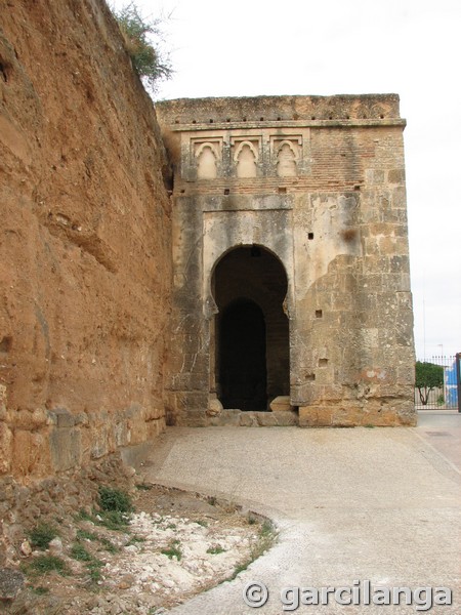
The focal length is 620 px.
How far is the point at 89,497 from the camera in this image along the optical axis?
17.0 ft

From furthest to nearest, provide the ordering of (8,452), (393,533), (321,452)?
(321,452), (393,533), (8,452)

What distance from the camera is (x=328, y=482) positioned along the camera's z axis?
6.77 metres

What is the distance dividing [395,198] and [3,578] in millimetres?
9242

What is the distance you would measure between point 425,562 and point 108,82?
17.6ft

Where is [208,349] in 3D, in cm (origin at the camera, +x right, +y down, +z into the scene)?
(-37, 70, 1042)

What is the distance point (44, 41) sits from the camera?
484 cm

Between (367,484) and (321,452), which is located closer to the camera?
(367,484)

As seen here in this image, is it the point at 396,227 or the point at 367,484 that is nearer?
the point at 367,484

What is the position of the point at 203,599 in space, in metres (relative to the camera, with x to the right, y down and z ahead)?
(-0.15, 1.58, 3.36)

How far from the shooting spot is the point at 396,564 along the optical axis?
3.88 meters

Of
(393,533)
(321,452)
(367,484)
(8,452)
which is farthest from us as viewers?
(321,452)

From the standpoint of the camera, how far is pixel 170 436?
30.3ft

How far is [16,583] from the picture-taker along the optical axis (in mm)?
3066

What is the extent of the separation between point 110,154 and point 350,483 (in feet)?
14.3

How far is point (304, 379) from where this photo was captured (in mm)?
10336

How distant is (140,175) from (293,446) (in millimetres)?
4200

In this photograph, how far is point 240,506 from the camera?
5.75 metres

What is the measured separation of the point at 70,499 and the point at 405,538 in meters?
2.54

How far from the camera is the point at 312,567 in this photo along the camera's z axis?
3.84 meters

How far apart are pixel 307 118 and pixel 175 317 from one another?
4.28 metres

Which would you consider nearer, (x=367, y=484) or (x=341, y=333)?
(x=367, y=484)

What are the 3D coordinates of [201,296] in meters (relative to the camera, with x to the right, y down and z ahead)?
(-0.50, -0.18, 10.58)
